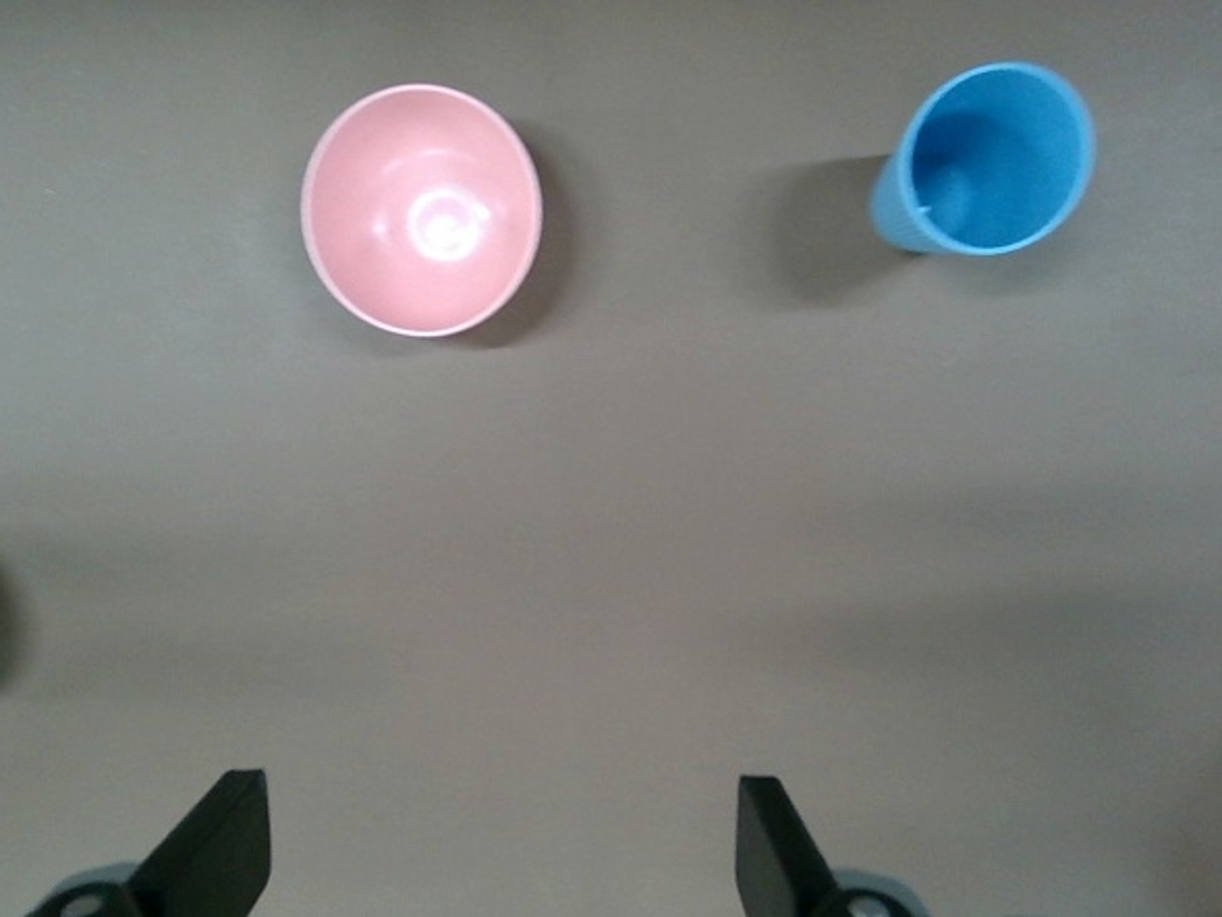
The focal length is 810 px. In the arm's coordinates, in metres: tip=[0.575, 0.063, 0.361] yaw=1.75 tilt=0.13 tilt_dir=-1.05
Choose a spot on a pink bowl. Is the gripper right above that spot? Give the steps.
Pink bowl: at (422, 212)
Spot straight below the gripper: (608, 504)
Gap right in the image ≈ -0.113 m
Gap up in the image ≈ 0.184 m
Image right, in the arm's axes = (cos(yaw), sin(yaw)) = (cos(1.75), sin(1.75)) = (-0.178, 0.984)
Image up, in the arm's axes = (-sin(yaw), cos(yaw)) = (-0.984, -0.178)
Move = gap right · image right + gap up · image up = -0.113 · (-0.178, 0.984) + 0.184 · (-0.984, -0.178) = (-0.161, -0.144) m
Target = tip + move = (0.575, 0.063) + (-0.161, -0.144) = (0.414, -0.081) m
Length of the move = √((-0.161)² + (-0.144)²) = 0.216 m
Lined up (within 0.02 m)? 0.216 ≥ 0.02, so no
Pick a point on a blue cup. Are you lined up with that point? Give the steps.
Blue cup: at (988, 167)
Spot straight below the gripper: (608, 504)
Gap right in the image ≈ 0.210 m
Gap up in the image ≈ 0.192 m
Image right, in the arm's axes = (cos(yaw), sin(yaw)) = (cos(1.75), sin(1.75)) = (-0.178, 0.984)
Image up, in the arm's axes = (-sin(yaw), cos(yaw)) = (-0.984, -0.178)
Move = gap right · image right + gap up · image up = 0.210 · (-0.178, 0.984) + 0.192 · (-0.984, -0.178) = (-0.226, 0.172) m
Target = tip + move = (0.575, 0.063) + (-0.226, 0.172) = (0.349, 0.235) m
Length of the move = √((-0.226)² + 0.172²) = 0.284 m
Lined up (within 0.02 m)? 0.284 ≥ 0.02, so no
